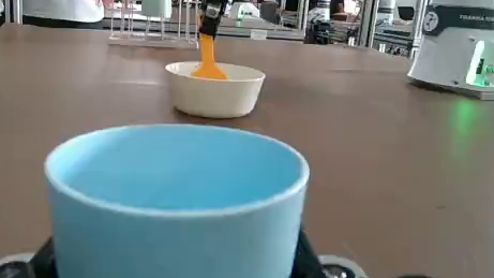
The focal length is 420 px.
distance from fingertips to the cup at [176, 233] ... 75 mm
